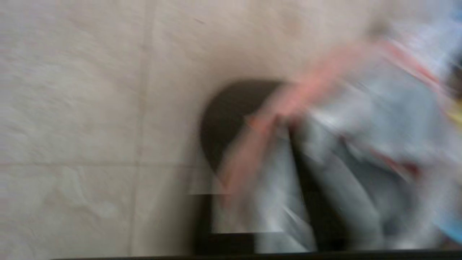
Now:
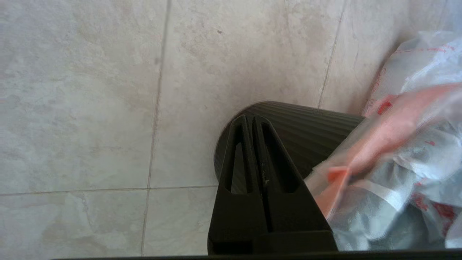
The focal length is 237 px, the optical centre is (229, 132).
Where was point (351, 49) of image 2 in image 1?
[327, 39]
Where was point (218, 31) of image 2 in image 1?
[200, 22]
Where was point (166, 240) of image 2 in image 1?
[154, 213]
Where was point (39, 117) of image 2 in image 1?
[38, 96]
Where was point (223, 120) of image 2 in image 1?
[205, 103]
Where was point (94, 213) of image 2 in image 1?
[88, 184]
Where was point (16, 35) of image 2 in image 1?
[17, 23]
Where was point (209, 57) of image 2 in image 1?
[191, 45]
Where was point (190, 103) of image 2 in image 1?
[174, 87]
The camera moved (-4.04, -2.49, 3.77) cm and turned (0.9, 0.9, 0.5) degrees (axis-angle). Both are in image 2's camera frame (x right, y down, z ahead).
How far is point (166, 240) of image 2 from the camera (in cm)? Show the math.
Match in image 1: (154, 213)
Lens distortion: small
With the camera's turn undone = (154, 213) rotated by (-0.9, -0.9, -0.5) degrees = (150, 218)
Parallax in y = 218 − 240 = -22 px
Pixels from centre = 218 − 132 = 86 px
Depth = (focal length × move down − pixels from centre × move ahead) / parallax = (237 × (-2.49) − 86 × 3.77) / (-22) = (-590.13 − 324.22) / (-22) = -914.35 / (-22) = 41.6 cm
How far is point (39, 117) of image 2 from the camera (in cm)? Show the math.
Match in image 1: (38, 96)
Lens distortion: small
With the camera's turn undone = (38, 96) rotated by (-0.9, -0.9, -0.5) degrees = (32, 101)
Parallax in y = 101 − 117 = -16 px
Pixels from centre = 101 − 132 = -31 px
Depth = (focal length × move down − pixels from centre × move ahead) / parallax = (237 × (-2.49) − (-31) × 3.77) / (-16) = (-590.13 − (-116.87)) / (-16) = -473.26 / (-16) = 29.6 cm
